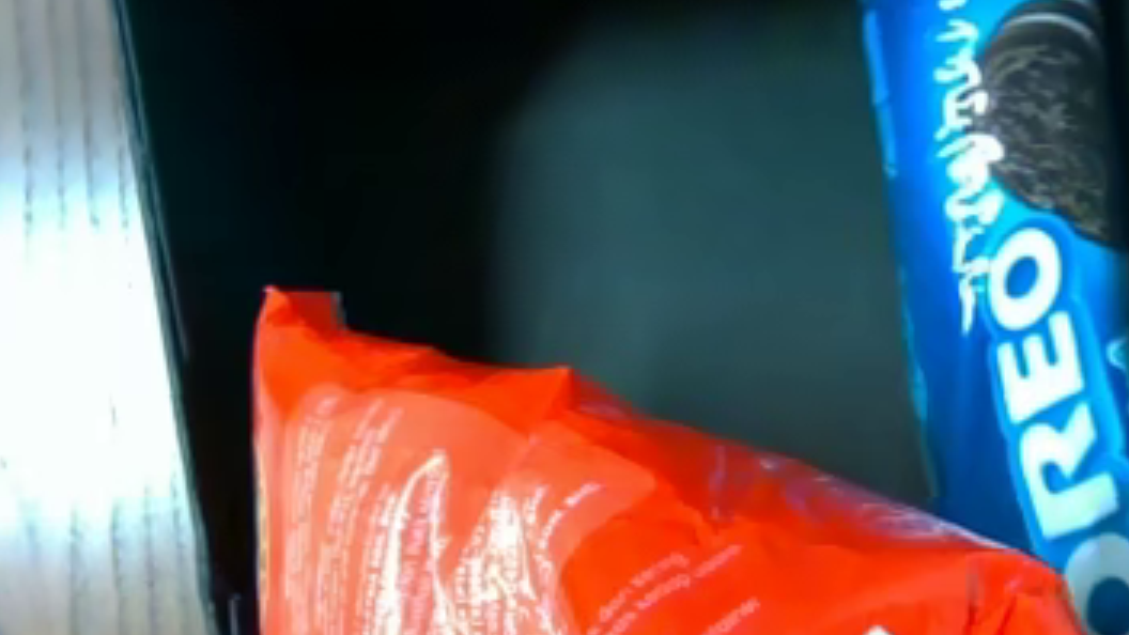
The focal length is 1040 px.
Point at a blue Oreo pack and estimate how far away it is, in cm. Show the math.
Pixel: (986, 30)
Edge pixels: (906, 317), (1128, 280)
Apparent span = √((1128 − 906)² + (317 − 280)²) = 225 px
Actual span ≈ 4.0 cm
Depth = focal length × actual span / apparent span = 1040 × 4.0 / 225 = 18.5 cm
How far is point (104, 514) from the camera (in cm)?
26.1
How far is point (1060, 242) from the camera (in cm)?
19.0
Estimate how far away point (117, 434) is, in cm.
26.0
